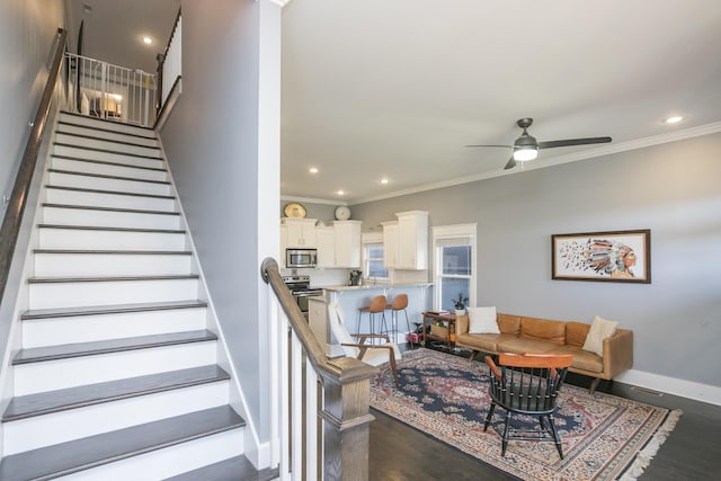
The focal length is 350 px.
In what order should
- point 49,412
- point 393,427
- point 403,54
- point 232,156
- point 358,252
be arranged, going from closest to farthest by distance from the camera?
point 49,412, point 232,156, point 403,54, point 393,427, point 358,252

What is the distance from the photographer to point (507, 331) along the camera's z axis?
5.23 meters

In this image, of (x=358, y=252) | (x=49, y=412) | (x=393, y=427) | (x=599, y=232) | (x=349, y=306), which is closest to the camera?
(x=49, y=412)

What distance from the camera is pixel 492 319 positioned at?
521cm

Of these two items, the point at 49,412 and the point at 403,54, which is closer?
the point at 49,412

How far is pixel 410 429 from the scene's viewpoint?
3.07 meters

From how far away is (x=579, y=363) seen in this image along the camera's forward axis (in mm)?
3959

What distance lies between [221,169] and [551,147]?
2.95 metres

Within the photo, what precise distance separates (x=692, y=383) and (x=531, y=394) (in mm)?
2484

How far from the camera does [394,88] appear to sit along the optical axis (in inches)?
117

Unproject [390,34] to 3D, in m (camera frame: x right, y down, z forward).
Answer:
(0.19, -1.33, 2.27)

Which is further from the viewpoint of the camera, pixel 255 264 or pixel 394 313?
pixel 394 313

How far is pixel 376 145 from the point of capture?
4.48 metres

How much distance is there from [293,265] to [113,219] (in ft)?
16.0

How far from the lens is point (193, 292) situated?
8.46 ft

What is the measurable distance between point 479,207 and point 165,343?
16.8 feet

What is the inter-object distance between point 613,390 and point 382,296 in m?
3.13

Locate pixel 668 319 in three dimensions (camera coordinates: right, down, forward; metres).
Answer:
(3.46, 0.89, 3.96)

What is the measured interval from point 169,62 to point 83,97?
310cm

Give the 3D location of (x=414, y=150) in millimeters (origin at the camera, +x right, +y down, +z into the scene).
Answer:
(705, -1187, 4648)

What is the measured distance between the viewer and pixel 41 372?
1.72m

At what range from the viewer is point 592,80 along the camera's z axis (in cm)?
281

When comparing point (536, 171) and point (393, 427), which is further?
point (536, 171)
